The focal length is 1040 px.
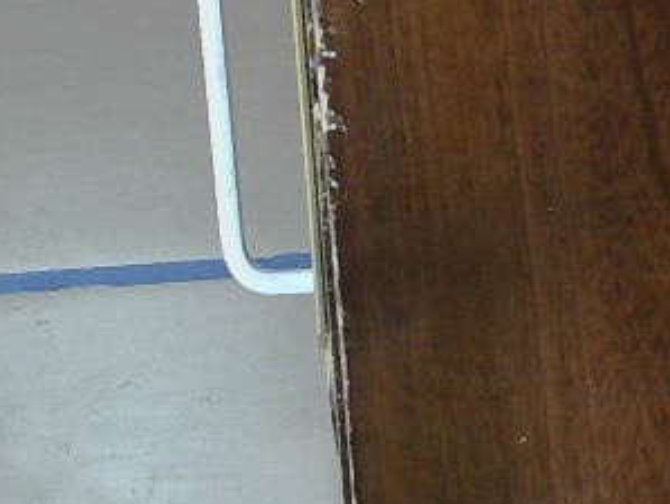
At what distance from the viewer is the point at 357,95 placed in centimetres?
29.4

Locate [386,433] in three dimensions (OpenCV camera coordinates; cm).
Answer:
(1.5, 5.3, 30.3)

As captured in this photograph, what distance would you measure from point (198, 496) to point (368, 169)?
0.280m

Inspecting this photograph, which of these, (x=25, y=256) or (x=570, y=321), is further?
(x=25, y=256)

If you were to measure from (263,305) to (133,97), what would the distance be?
0.119m

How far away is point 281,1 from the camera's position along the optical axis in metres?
0.502

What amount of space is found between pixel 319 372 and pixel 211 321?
6.0 centimetres

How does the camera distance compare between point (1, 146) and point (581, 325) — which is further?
point (1, 146)

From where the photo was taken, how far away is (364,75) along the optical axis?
0.294m

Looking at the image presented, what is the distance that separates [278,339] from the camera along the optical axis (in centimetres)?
51.5

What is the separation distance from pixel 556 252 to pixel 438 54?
0.065 meters

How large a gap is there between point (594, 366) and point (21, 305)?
30.7 cm

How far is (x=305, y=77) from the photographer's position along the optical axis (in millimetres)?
341

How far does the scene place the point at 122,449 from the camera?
51.6 centimetres

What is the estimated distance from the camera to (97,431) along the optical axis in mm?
515

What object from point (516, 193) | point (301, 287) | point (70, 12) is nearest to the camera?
point (516, 193)

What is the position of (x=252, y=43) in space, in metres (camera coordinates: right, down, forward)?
(-0.040, -0.100, 0.502)

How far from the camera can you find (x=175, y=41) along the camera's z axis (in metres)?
0.500

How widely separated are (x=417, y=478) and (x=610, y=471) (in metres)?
0.056

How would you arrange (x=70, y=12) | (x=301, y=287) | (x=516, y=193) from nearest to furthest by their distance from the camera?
(x=516, y=193), (x=301, y=287), (x=70, y=12)

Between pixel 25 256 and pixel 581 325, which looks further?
pixel 25 256

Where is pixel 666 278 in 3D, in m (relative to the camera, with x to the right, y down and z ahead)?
(0.094, 0.008, 0.304)

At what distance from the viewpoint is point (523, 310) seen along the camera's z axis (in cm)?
30.2
